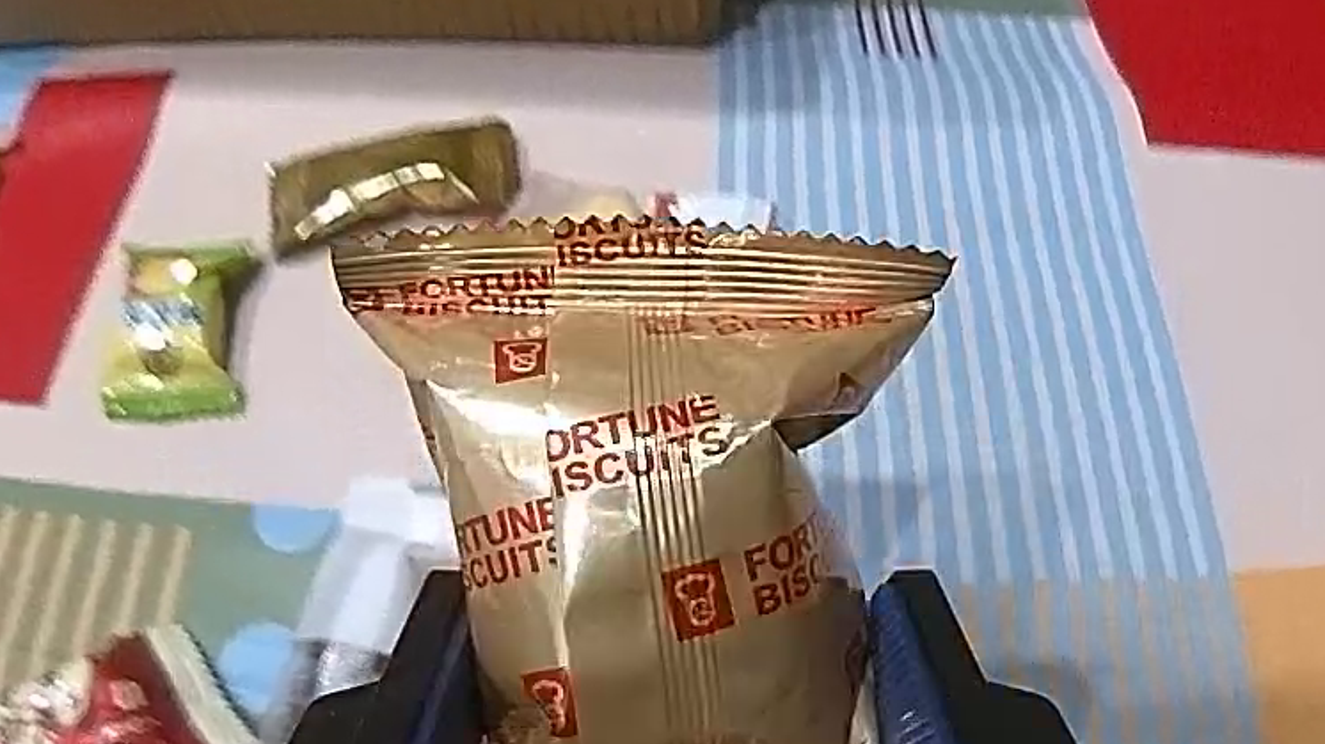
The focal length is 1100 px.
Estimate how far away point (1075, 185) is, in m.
0.25
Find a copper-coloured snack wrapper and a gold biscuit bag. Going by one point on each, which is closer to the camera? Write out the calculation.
Copper-coloured snack wrapper: at (469, 166), depth ≈ 24.1 cm
Gold biscuit bag: at (627, 391), depth ≈ 10.5 cm
Depths: 10.5 < 24.1
Closer to the camera: gold biscuit bag
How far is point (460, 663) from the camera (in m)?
0.10
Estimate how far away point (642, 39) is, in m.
0.27
